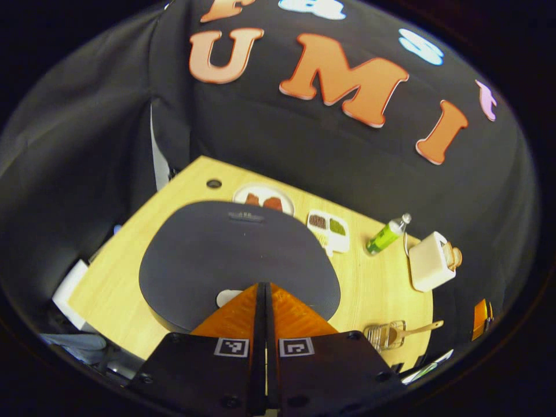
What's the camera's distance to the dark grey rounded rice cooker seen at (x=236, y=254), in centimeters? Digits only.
18.1
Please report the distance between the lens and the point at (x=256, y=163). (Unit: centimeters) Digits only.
71.5
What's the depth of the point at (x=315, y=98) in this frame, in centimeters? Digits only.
46.8
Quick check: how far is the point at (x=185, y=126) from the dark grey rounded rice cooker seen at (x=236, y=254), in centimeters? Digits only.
82.9
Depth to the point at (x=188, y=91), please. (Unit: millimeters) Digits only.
561
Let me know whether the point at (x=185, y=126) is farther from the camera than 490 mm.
Yep
